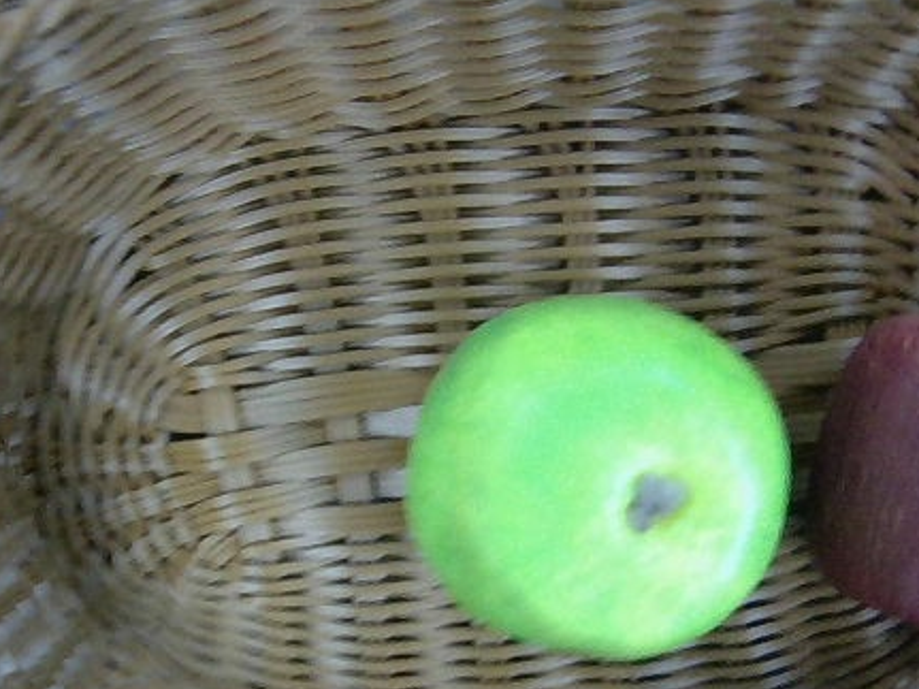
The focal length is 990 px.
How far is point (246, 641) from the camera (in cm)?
27.4
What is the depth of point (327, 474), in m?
0.262
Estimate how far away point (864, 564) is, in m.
0.215
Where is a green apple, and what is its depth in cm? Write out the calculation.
Location: (598, 478)
Edge pixels: (418, 423), (781, 526)
Size in pixels = sqrt((781 - 418)^2 + (526 - 423)^2) = 377 px
Physical size: about 7.5 cm
Depth = focal length * physical size / size in pixels = 990 * 7.5 / 377 = 19.7 cm
